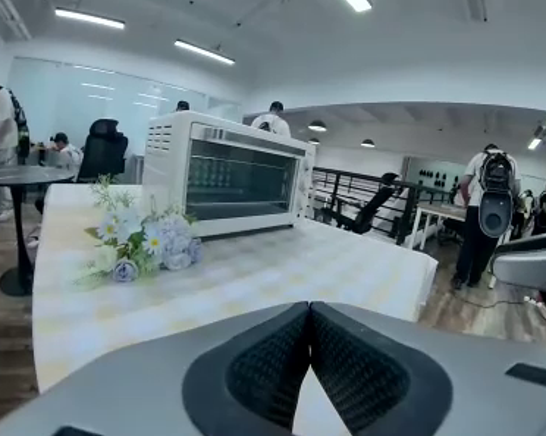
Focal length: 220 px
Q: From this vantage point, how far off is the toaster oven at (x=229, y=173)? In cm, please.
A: About 53.3 cm from the camera.
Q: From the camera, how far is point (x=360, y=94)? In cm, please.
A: About 339.4 cm.
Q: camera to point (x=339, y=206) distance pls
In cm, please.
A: Looks like 275.7 cm.
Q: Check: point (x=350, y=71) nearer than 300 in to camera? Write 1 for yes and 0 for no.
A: 1
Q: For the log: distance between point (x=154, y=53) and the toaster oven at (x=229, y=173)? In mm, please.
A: Roughly 5664 mm in a straight line.
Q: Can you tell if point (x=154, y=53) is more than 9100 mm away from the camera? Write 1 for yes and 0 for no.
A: 0
